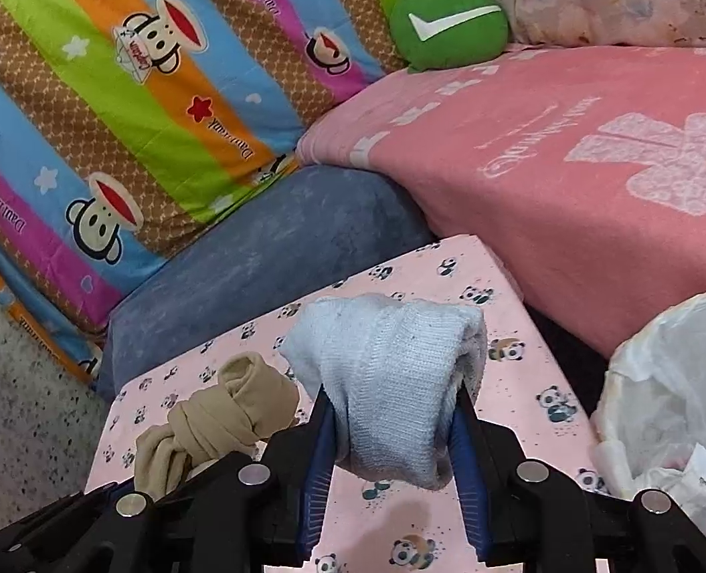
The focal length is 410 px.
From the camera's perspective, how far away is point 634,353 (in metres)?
0.27

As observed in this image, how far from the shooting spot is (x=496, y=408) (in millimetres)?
316

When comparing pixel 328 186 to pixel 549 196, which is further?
pixel 328 186

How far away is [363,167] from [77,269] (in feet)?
2.39

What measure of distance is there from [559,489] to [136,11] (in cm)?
108.6

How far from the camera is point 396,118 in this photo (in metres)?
0.86

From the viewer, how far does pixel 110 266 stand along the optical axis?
91.2 cm

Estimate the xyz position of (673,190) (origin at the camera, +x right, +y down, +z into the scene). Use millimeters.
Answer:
(332, -105, 332)

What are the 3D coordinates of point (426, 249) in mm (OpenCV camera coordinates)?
(96, -50, 540)

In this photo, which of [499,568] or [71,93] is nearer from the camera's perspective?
[499,568]

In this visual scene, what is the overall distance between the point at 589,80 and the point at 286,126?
0.76 metres

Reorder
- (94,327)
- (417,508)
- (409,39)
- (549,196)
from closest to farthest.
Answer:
(417,508)
(549,196)
(94,327)
(409,39)

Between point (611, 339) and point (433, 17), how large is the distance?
1024mm

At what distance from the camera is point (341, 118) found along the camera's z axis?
1.03 meters

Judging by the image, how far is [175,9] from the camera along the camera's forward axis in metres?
0.75

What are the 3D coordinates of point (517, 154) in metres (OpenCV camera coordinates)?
(0.222, -0.183, 0.518)

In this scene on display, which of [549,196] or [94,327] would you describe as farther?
[94,327]

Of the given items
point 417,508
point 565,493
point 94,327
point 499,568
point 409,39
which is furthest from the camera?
point 409,39

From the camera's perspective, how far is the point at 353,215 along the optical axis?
802 millimetres

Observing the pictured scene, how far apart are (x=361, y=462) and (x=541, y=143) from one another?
0.55 meters

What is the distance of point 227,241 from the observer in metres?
0.95

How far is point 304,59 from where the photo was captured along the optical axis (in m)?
0.99

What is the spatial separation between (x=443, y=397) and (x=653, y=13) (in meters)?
1.04
